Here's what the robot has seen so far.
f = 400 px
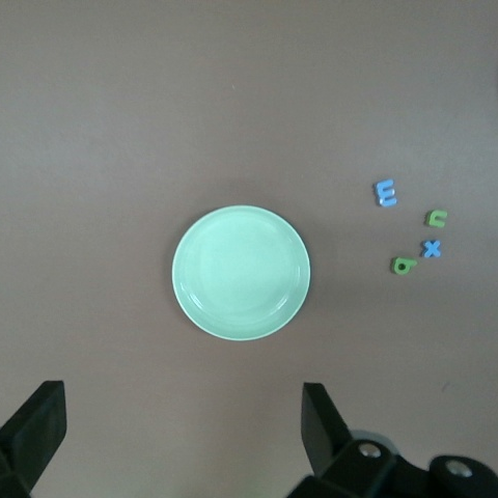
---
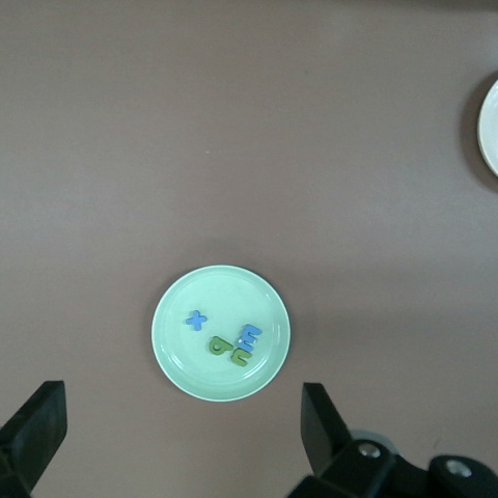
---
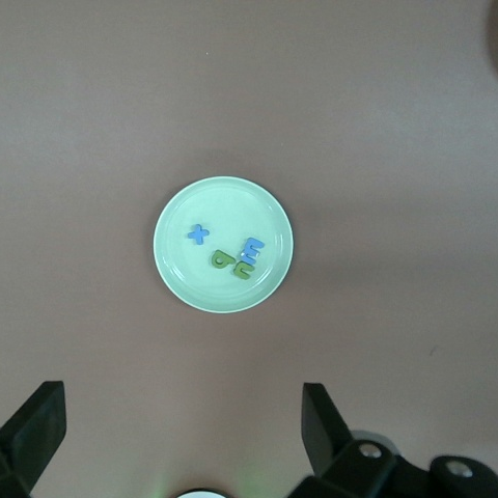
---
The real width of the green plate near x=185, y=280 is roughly 0.200 m.
